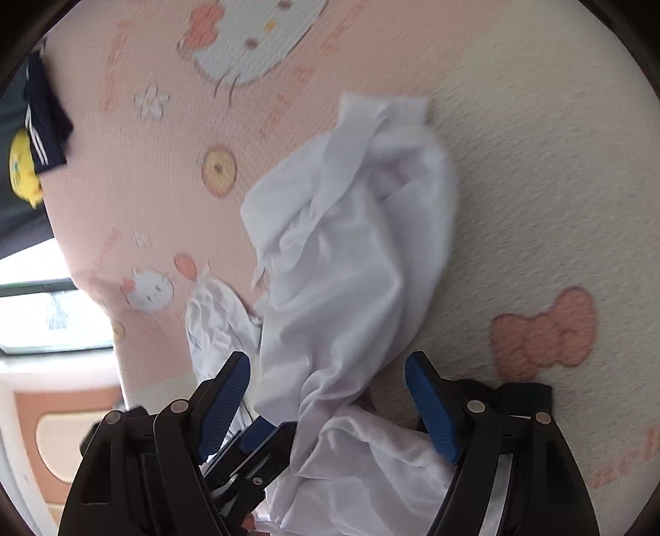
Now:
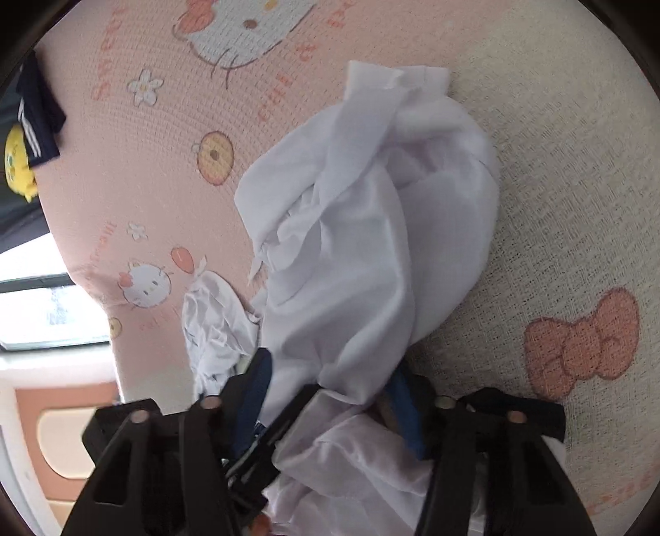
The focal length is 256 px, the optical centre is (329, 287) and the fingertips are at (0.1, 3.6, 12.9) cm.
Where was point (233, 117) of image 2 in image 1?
[236, 133]
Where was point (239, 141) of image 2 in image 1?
[242, 156]
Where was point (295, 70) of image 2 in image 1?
[293, 92]
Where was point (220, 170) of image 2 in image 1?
[224, 183]
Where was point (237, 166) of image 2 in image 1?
[240, 180]
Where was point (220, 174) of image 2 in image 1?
[223, 186]
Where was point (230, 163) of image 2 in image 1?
[233, 176]
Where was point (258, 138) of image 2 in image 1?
[259, 154]
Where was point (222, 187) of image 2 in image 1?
[226, 199]
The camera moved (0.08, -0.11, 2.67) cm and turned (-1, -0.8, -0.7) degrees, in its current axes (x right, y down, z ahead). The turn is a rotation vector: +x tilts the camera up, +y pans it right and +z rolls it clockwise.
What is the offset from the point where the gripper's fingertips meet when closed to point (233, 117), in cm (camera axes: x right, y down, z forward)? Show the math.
In image 1: (236, 133)
Lens distortion: too large to triangulate
Depth by eye ≈ 21.9 cm
Right of the camera ≈ -10.6 cm
Down from the camera ≈ -18.6 cm
Offset = (right, down, depth) − fingertips = (-10.6, -18.6, 21.9) − (0.1, 3.6, 12.9) = (-10.7, -22.2, 9.0) cm
Would the fingertips close on that exact spot? no
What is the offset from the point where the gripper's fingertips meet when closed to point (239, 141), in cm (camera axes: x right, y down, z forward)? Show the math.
In image 1: (242, 156)
Lens distortion: too large to triangulate
Depth by eye ≈ 23.9 cm
Right of the camera ≈ -10.1 cm
Down from the camera ≈ -16.3 cm
Offset = (right, down, depth) − fingertips = (-10.1, -16.3, 23.9) − (0.1, 3.6, 12.9) = (-10.2, -19.9, 11.0) cm
Would the fingertips close on that exact spot? no
